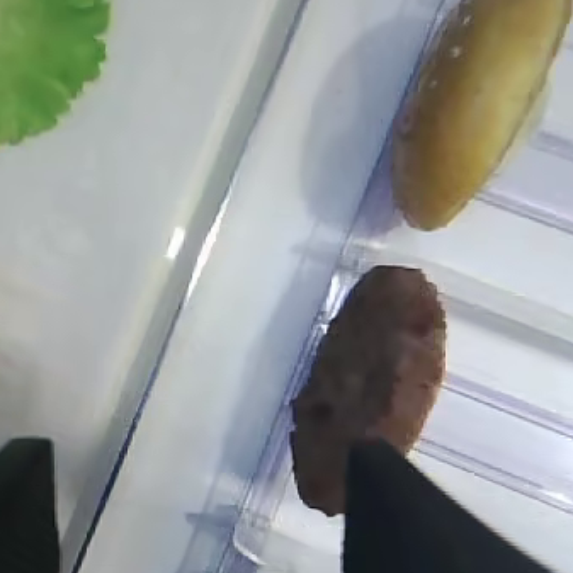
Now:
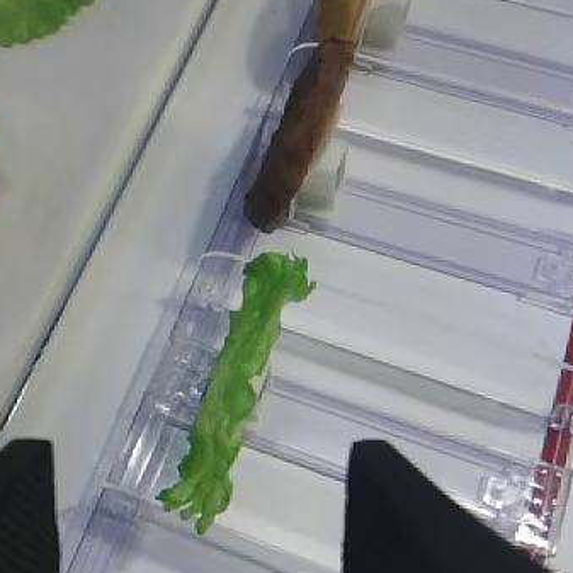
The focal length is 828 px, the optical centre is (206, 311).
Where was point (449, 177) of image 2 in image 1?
[551, 361]
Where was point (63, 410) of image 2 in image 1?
out of view
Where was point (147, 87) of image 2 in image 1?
[171, 214]
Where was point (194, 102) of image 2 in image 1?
[232, 236]
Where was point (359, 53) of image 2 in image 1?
hidden
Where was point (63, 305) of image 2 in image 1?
[81, 524]
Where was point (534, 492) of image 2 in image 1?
out of view
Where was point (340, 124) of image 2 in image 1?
hidden
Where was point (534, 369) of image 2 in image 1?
out of view
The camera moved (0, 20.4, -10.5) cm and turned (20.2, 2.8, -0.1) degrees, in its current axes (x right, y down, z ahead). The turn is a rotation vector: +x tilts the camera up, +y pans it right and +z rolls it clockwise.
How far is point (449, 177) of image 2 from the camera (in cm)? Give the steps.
In image 1: (551, 361)
Lens distortion: small
Corrected for the turn = (551, 361) rotated by (-20.2, -2.8, 0.1) degrees = (532, 670)
Disparity in y = 670 - 177 = 493 px
Pixels from centre = 670 - 311 = 359 px
Depth = (focal length · move down - pixels from centre · move ahead) / disparity = (828 · 20.4 - 359 · (-10.5)) / 493 = (16891.2 - (-3769.5)) / 493 = 20660.7 / 493 = 41.9 cm
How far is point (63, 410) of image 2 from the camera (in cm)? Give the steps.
In image 1: out of view, so can't triangulate
Depth by eye ≈ 37.9 cm
